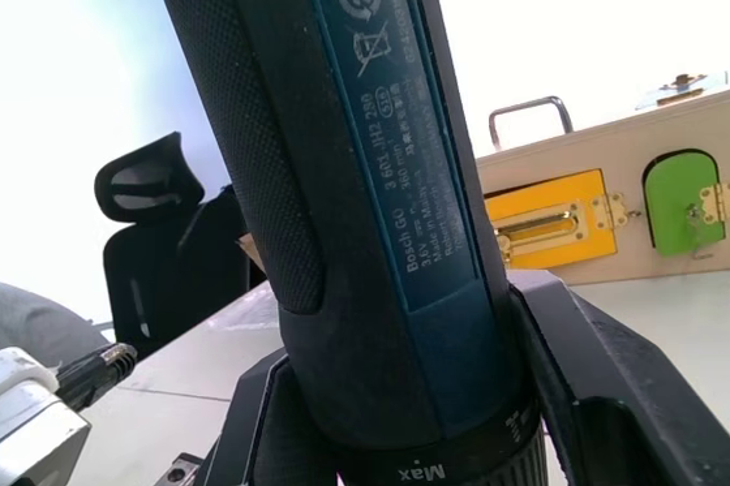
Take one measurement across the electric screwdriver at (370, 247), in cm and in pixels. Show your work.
Real size ≈ 3.0 cm
Edge pixels: (269, 282), (484, 208)
Size in pixels = √((484 - 269)² + (282 - 208)²) = 227 px
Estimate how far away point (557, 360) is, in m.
0.06
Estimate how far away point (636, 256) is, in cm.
40.1
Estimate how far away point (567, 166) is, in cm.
39.8
